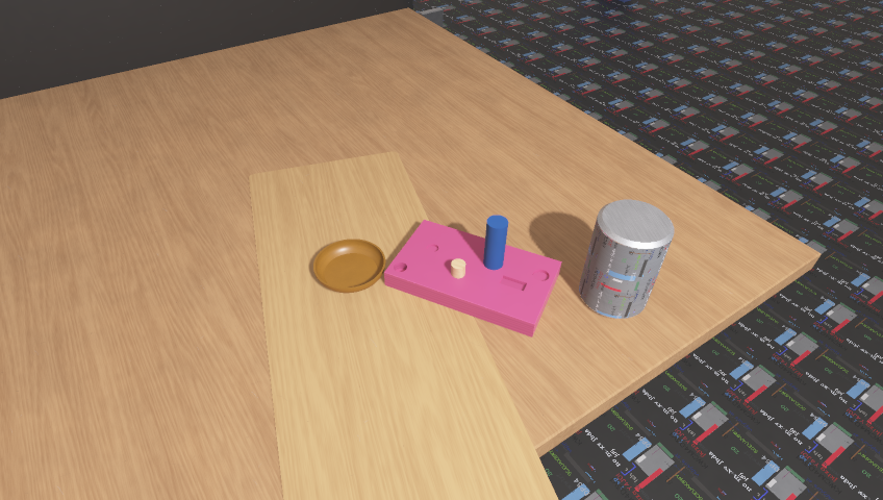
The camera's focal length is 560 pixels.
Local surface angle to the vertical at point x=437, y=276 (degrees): 90°
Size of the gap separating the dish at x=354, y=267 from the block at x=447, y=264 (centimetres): 0.4 cm
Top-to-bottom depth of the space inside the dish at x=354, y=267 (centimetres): 1.4 cm
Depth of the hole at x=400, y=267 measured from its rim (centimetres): 1.0 cm
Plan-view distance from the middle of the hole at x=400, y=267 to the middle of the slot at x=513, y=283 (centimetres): 12.6 cm
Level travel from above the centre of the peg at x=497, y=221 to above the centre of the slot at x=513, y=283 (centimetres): 3.7 cm
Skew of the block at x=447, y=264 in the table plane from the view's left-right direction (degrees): 25°
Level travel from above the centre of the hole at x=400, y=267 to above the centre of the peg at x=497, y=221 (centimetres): 10.4 cm
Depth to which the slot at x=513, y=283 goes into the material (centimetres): 0.4 cm
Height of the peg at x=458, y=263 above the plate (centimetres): 1.5 cm
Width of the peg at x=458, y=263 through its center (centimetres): 1.6 cm
